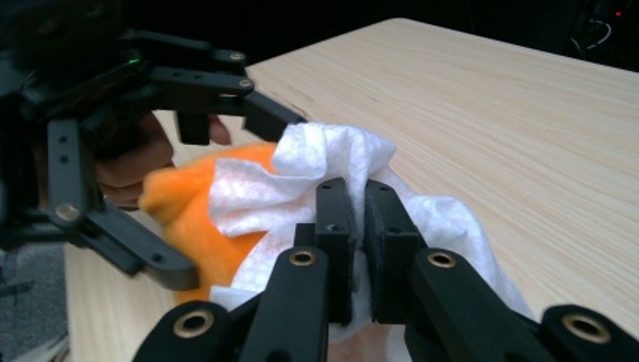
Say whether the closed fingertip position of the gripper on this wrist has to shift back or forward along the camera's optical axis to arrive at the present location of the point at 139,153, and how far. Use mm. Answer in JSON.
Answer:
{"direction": "forward", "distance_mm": 63}

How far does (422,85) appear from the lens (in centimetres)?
41.3

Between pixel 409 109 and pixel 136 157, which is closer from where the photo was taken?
pixel 136 157

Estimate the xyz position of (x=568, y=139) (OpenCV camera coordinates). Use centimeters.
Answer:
(23.2, -3.8, 30.2)

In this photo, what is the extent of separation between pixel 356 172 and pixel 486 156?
0.232 meters

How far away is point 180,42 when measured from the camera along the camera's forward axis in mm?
176

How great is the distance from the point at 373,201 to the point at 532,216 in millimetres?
207

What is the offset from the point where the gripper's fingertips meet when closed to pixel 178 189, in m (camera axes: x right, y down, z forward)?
(-0.062, -0.003, 0.013)

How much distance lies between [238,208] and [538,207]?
235 mm

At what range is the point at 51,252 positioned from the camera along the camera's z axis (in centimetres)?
118.6

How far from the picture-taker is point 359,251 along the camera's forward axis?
9.3cm

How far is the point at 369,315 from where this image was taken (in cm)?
8.3

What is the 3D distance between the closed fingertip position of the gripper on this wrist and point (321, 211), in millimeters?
30

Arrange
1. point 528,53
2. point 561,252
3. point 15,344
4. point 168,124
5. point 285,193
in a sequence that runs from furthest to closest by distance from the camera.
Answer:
1. point 15,344
2. point 528,53
3. point 168,124
4. point 561,252
5. point 285,193

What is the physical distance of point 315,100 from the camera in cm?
41.3

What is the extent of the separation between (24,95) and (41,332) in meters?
1.174

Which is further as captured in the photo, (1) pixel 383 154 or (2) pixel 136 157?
(2) pixel 136 157

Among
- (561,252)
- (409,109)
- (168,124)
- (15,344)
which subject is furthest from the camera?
(15,344)

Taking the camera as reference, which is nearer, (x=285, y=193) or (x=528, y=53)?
(x=285, y=193)

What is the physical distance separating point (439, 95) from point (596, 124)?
0.500 ft

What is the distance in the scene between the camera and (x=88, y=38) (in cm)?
14.9

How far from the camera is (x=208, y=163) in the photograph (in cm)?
13.3

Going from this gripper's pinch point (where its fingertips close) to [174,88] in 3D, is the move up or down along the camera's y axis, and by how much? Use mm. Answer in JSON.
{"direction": "up", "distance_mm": 53}

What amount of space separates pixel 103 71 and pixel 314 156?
116 mm

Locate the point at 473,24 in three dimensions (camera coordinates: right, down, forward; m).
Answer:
(0.685, -0.690, 1.440)

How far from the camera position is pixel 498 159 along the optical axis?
0.955 feet

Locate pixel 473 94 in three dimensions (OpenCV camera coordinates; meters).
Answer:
(0.181, -0.101, 0.382)
